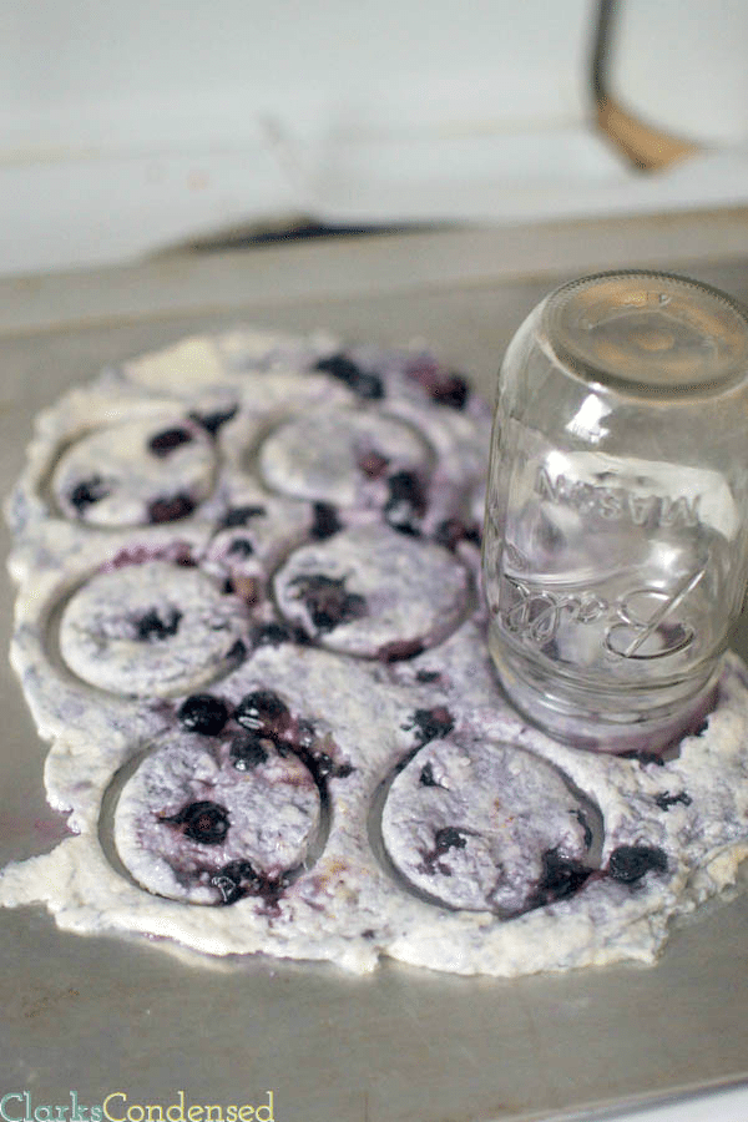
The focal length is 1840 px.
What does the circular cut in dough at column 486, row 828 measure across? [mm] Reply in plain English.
The true width of the circular cut in dough at column 486, row 828 is 68 millimeters.
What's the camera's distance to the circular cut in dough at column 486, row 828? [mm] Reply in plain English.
From where the picture was taken, the circular cut in dough at column 486, row 828 is about 603 millimeters away.
